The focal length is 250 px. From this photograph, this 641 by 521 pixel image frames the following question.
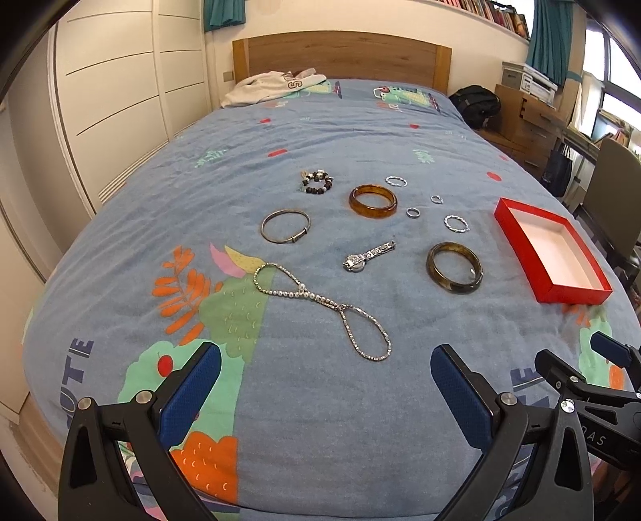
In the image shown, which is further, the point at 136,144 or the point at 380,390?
the point at 136,144

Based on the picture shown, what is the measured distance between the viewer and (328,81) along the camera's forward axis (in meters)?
1.15

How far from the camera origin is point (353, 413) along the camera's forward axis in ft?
0.60

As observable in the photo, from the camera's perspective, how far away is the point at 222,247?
1.009 feet

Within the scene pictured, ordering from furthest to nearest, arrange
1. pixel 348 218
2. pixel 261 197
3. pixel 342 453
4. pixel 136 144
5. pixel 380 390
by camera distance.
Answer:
pixel 136 144
pixel 261 197
pixel 348 218
pixel 380 390
pixel 342 453

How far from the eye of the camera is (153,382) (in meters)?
0.19

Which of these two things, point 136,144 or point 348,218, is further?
point 136,144

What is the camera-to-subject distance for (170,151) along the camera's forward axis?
628 mm

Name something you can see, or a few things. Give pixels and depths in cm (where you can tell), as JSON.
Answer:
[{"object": "wooden headboard", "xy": [341, 54]}, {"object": "pearl-and-crystal necklace", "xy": [320, 299]}, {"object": "silver watch", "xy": [367, 256], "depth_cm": 30.0}, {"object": "white wardrobe", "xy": [119, 100]}, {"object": "thin silver bangle", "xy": [285, 226]}, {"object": "bead bracelet", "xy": [317, 182]}]

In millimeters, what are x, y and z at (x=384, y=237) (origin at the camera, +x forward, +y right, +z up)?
(321, 78, 48)

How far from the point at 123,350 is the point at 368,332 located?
287 mm

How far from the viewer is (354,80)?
1.15 metres

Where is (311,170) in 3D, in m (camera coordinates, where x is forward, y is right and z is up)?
(0.445, -0.028, 0.197)

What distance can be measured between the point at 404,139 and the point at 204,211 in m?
0.57

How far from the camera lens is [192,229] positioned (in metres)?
0.33

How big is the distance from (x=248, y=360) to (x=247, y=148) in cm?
53.6

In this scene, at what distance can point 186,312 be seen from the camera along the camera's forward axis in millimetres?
246

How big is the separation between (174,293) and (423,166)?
0.53 meters
